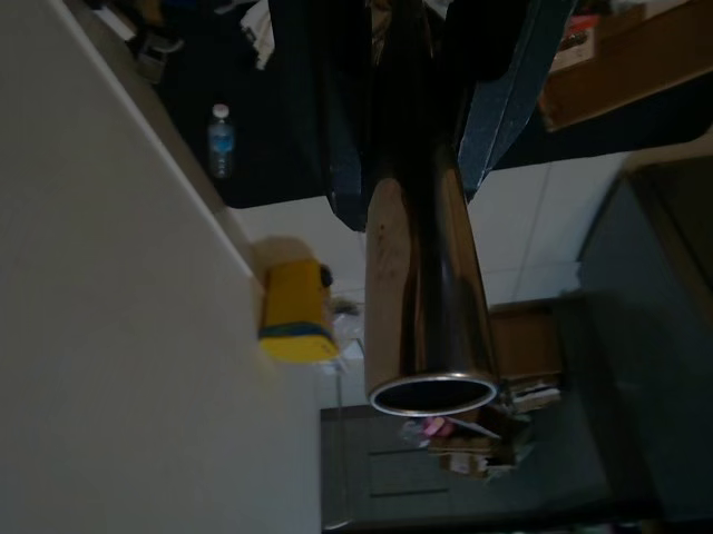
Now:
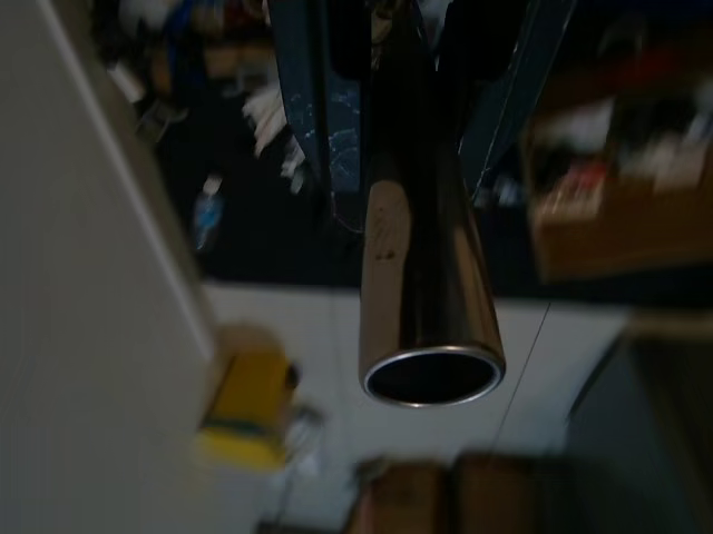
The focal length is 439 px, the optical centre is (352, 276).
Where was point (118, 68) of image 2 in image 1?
[105, 6]
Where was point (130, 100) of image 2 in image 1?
[124, 38]
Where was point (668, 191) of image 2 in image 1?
[661, 17]
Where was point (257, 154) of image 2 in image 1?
[261, 65]
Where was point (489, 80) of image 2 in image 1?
on the gripper
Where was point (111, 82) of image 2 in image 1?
[101, 22]
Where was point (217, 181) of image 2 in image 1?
[225, 104]
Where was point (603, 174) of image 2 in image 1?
[596, 13]
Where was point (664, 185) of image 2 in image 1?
[655, 7]
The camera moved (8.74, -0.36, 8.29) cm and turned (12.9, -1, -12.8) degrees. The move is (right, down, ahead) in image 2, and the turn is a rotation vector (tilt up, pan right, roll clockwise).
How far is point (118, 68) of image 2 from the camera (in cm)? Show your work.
In image 1: (105, 6)
Lens distortion: small
Corrected for the turn = (105, 6) rotated by (-12.9, 1, 12.8) degrees = (189, 89)
Parallax in x = 189 − 118 = 71 px
Pixels from centre = 189 − 352 = -163 px
Depth = (focal length × move right − pixels from centre × move ahead) / parallax = (439 × 8.74 − (-163) × 8.29) / 71 = (3836.86 − (-1351.27)) / 71 = 5188.13 / 71 = 73.1 cm
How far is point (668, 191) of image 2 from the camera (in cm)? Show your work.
In image 1: (661, 17)
Lens distortion: too large to triangulate
Depth by eye ≈ 74.9 cm
